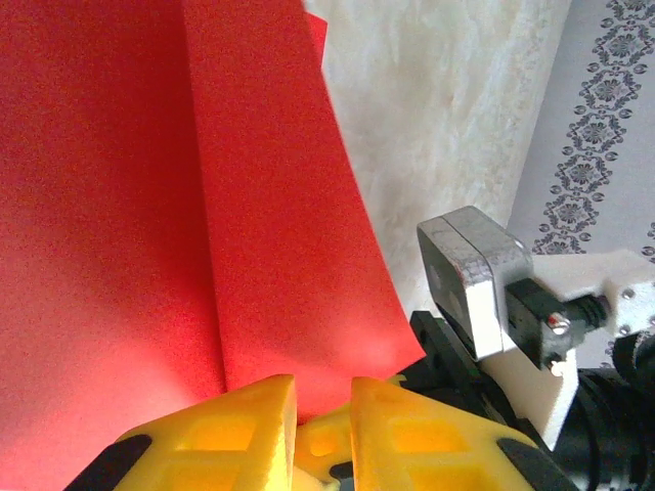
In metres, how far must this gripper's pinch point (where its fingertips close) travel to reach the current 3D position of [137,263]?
0.054

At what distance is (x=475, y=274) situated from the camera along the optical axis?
0.417 feet

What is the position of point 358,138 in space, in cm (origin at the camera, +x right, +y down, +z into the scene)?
(1.6, -4.5, 16.5)

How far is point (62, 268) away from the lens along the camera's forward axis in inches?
3.20

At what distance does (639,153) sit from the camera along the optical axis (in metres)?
0.548

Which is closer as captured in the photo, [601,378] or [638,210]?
[601,378]

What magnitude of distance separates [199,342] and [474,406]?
10.4cm

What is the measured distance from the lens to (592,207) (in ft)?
1.901

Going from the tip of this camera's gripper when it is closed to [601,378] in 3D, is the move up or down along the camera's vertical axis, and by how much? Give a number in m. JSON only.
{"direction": "down", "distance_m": 0.024}

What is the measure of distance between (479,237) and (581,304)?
0.036m

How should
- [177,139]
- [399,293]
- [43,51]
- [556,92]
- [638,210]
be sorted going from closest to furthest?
[43,51], [177,139], [399,293], [638,210], [556,92]

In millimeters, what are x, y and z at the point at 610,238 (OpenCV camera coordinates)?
(415, -15, 570)

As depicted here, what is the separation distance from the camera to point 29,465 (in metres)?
0.087

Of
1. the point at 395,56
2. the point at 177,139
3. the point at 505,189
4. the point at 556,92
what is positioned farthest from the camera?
the point at 556,92

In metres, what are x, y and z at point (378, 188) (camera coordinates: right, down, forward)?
(0.027, -0.029, 0.193)

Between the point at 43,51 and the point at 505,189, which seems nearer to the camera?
the point at 43,51

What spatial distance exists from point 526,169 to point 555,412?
566 millimetres

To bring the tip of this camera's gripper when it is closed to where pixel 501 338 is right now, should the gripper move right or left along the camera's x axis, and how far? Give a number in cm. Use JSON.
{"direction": "right", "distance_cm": 6.1}

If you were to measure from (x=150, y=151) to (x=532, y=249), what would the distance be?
647 millimetres

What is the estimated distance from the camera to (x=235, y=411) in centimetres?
7.2

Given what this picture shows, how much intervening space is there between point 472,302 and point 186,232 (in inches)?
3.56

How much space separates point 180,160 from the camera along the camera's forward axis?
0.320 feet

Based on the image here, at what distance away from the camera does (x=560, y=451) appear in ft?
0.507

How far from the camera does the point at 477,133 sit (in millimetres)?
314

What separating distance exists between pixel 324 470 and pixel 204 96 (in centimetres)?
12.3

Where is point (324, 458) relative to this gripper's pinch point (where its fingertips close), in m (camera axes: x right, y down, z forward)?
(0.001, 0.039, 0.045)

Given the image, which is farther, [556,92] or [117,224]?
[556,92]
